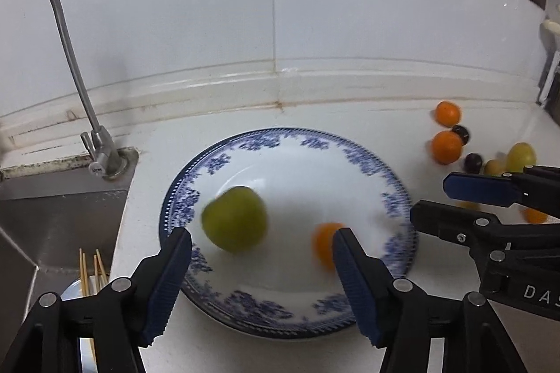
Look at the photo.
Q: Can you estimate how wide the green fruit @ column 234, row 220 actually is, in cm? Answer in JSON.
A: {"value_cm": 4.7}
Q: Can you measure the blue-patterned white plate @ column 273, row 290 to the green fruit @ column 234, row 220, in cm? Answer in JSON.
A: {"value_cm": 5.7}
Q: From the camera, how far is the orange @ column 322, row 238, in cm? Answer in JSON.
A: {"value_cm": 18.2}
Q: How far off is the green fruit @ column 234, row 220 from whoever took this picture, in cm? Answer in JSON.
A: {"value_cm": 18.1}
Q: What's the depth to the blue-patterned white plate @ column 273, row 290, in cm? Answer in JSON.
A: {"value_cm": 17.6}
